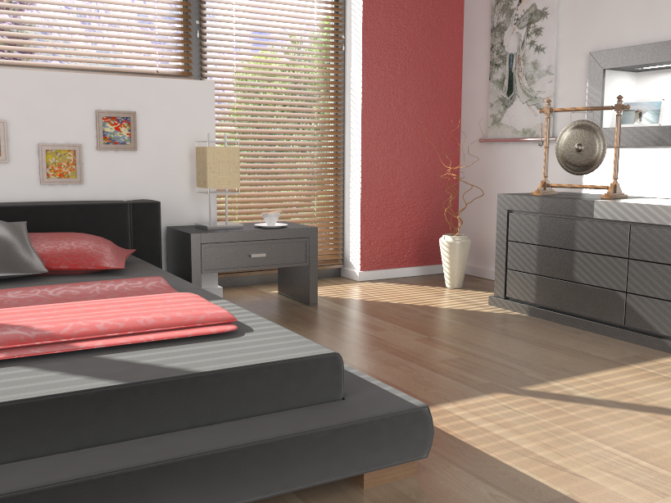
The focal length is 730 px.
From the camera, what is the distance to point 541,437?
209 cm

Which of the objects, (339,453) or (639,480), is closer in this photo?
(339,453)

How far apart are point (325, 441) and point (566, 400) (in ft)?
3.58

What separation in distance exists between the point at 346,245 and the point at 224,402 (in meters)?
3.17

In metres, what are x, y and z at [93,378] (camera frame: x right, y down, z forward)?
(-0.54, 0.28, 1.62)

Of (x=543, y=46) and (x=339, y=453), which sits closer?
(x=339, y=453)

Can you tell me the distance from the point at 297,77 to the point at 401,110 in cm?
70

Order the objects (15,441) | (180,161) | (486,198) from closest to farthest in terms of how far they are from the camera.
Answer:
(15,441), (180,161), (486,198)

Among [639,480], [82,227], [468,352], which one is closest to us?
[639,480]

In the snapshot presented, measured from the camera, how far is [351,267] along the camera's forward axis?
4783 millimetres

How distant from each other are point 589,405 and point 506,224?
1594 millimetres

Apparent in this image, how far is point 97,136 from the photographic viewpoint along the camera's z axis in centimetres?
369

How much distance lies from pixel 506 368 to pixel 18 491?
1889 millimetres

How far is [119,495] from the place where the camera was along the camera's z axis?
1.43 metres

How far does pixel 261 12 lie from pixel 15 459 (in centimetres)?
341

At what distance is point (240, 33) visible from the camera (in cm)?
430

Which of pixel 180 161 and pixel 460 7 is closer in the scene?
pixel 180 161

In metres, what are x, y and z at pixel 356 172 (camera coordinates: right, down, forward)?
(0.14, -0.51, 4.65)

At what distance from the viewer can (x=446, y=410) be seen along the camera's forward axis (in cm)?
232

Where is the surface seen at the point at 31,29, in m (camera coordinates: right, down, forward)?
(-1.55, -1.13, 3.73)

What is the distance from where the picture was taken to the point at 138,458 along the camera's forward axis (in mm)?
1492

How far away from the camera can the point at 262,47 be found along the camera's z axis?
4.38m

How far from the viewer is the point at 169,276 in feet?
9.77
